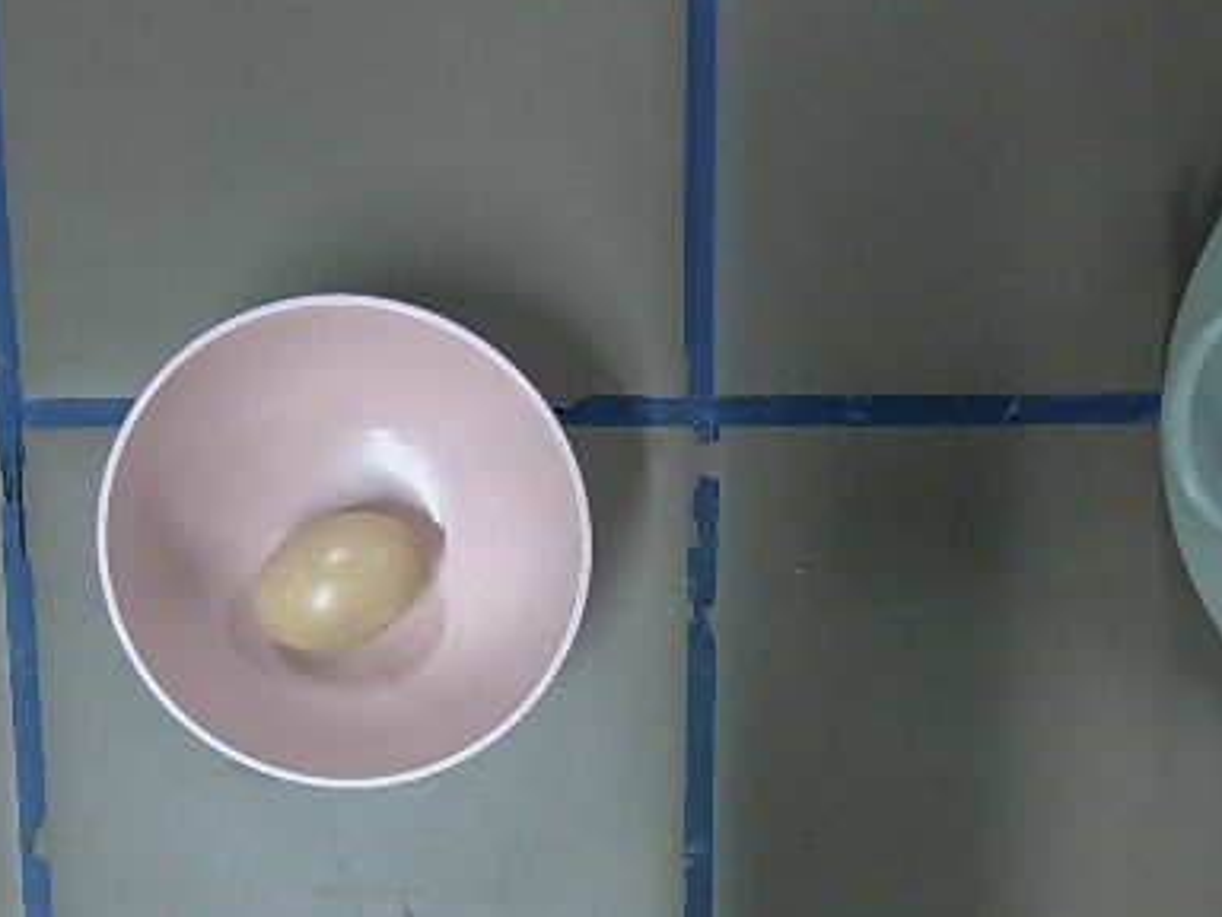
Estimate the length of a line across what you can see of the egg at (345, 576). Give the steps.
True span ~ 4.3 cm
Edges: (298, 530), (393, 624)
Span in pixels = sqrt((393 - 298)**2 + (624 - 530)**2) = 134 px
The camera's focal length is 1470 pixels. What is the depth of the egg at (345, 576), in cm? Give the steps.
Distance = focal length * true span / span in pixels = 1470 * 4.3 / 134 = 47.2 cm
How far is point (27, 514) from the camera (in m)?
0.511
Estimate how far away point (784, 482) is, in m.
0.503
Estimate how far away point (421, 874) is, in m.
0.529
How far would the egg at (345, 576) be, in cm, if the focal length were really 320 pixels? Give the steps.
Distance = focal length * true span / span in pixels = 320 * 4.3 / 134 = 10.3 cm
